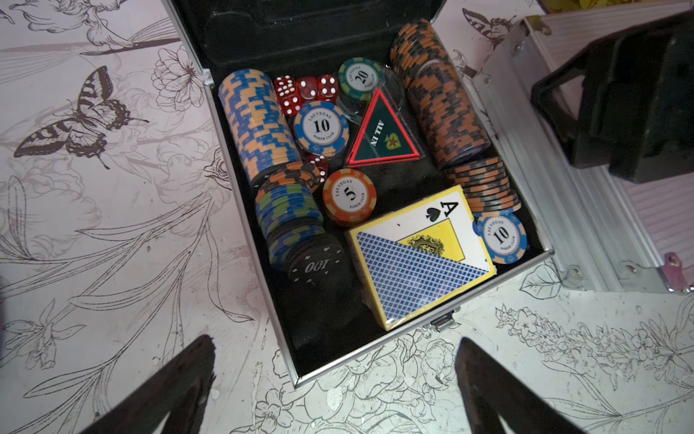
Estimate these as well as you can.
Q1. Determine the distance from the spot at (620, 394) to the spot at (396, 278). [m]
A1. 0.210 meters

Q2. what is distance of the spot at (586, 142) to the camera
[m]
A2. 0.141 meters

Q3. What is the true 3D distance from the spot at (88, 391) to the spot at (409, 401) (m)?
A3. 0.211 meters

Q4. What depth would a depth sensor at the camera report for the spot at (409, 401) (m)?
A4. 0.173 meters

